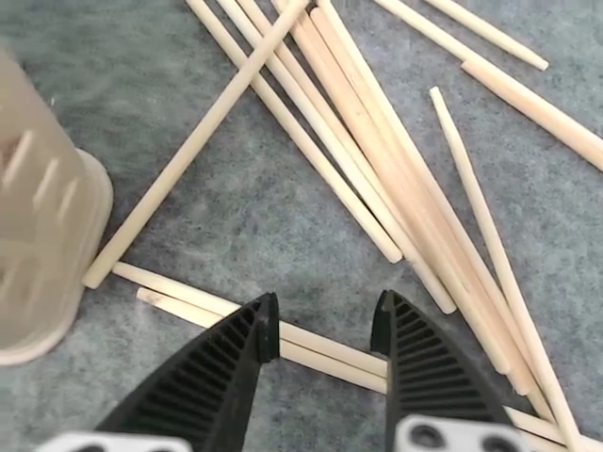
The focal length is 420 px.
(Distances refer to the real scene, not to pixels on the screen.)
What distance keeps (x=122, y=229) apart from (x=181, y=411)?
0.277 ft

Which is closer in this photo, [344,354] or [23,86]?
[23,86]

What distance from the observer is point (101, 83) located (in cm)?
16.3

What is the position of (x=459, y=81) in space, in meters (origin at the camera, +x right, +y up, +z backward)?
(0.067, 0.066, -0.194)

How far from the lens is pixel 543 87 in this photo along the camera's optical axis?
0.666 ft

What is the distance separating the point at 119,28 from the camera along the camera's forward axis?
6.70 inches

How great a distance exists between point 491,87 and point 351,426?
0.157 m

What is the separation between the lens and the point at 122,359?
0.465 feet

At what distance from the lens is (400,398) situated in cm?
8.5

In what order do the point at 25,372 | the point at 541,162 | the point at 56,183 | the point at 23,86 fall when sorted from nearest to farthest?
1. the point at 23,86
2. the point at 56,183
3. the point at 25,372
4. the point at 541,162

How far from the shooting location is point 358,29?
0.190 metres

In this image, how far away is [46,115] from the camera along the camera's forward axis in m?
0.102

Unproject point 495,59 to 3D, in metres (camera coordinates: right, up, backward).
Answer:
(0.086, 0.079, -0.202)

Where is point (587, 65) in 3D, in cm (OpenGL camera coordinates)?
(13.8, 8.1, -21.2)

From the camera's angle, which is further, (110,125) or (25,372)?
(110,125)

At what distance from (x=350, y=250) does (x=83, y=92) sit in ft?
0.385

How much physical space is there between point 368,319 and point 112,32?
0.495 feet

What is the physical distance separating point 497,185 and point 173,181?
13.4 cm

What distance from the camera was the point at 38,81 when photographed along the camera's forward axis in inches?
6.24

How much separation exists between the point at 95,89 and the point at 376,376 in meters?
0.149

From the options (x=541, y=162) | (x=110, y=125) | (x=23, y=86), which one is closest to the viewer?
(x=23, y=86)

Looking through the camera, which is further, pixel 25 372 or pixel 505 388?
pixel 505 388

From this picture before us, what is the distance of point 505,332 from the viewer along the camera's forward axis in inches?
6.45
